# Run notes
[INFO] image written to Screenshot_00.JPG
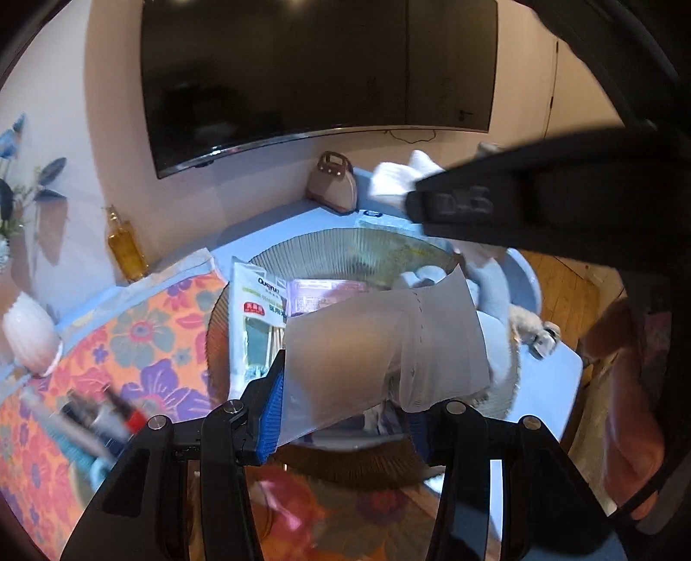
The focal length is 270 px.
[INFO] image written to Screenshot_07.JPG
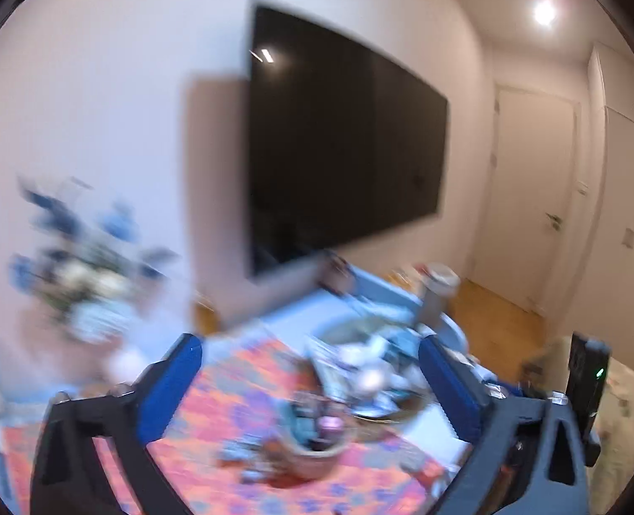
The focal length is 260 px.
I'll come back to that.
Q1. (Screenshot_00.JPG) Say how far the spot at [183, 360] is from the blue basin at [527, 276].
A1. The straight-line distance between the spot at [183, 360] and the blue basin at [527, 276] is 44.8 cm.

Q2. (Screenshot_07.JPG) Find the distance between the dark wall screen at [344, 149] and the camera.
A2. The distance from the camera to the dark wall screen at [344, 149] is 57.3 cm.

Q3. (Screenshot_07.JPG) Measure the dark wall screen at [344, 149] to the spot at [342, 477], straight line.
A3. The actual distance between the dark wall screen at [344, 149] and the spot at [342, 477] is close to 65.8 cm.

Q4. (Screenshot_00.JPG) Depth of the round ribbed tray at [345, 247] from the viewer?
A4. Relative to the camera, the round ribbed tray at [345, 247] sits at a depth of 33.4 cm.

